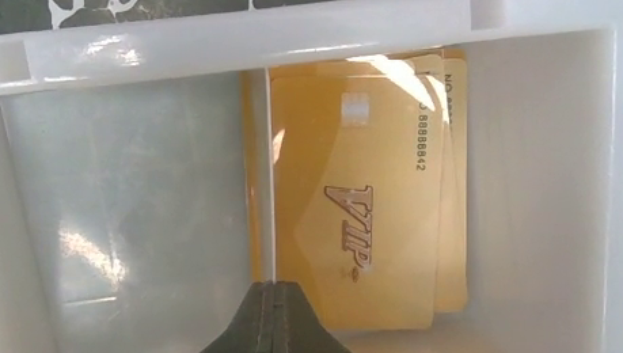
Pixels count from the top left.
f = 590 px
How far away does the surface at (338, 46) sit from the point where this was shot? (in cm)
Answer:
11.4 centimeters
How far away does the surface at (8, 226) sit from the point where this was shot? (in cm)
Answer:
17.1 centimeters
How far away does the surface at (407, 166) sit from the point where this was shot? (in cm)
Answer:
19.0 centimeters
How far away does the surface at (543, 136) sit from the point where this was shot? (in cm)
Answer:
15.4 centimeters
